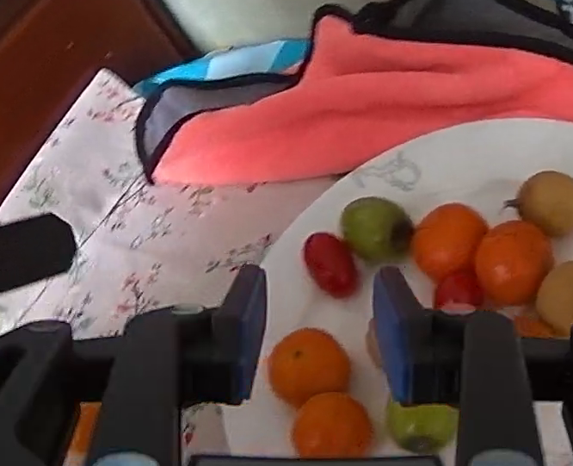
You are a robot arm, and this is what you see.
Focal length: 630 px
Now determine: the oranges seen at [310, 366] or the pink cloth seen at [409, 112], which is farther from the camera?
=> The pink cloth is the farther one.
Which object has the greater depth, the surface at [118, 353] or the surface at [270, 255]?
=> That's the surface at [270, 255].
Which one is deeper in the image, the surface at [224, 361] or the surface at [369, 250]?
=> Farther: the surface at [369, 250]
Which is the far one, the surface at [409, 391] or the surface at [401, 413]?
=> It would be the surface at [401, 413].
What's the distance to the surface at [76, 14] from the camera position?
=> Its depth is about 449 millimeters.
